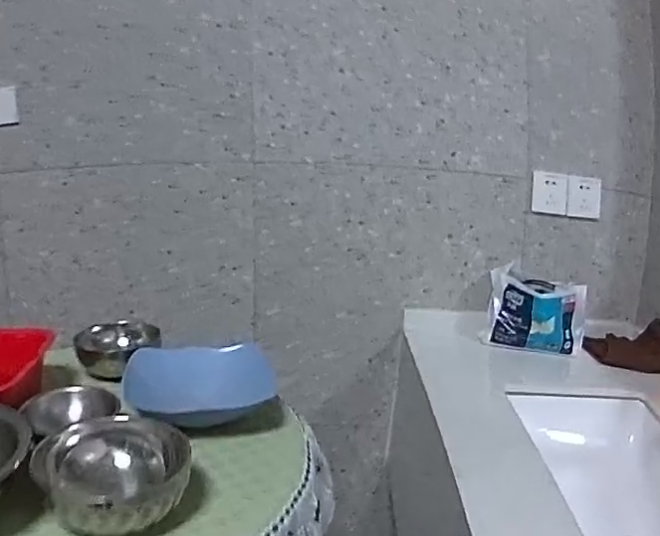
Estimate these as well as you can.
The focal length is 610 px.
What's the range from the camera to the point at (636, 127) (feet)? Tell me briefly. 4.3 feet from the camera.
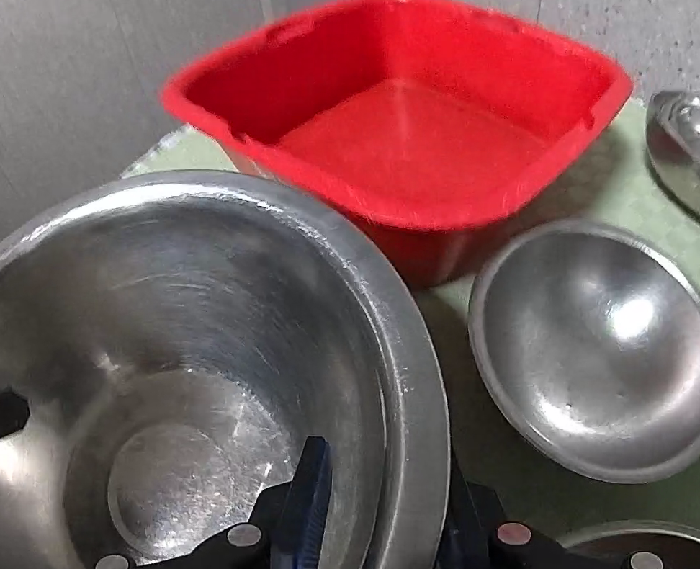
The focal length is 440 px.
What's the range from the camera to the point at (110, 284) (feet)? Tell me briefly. 0.5 feet from the camera.
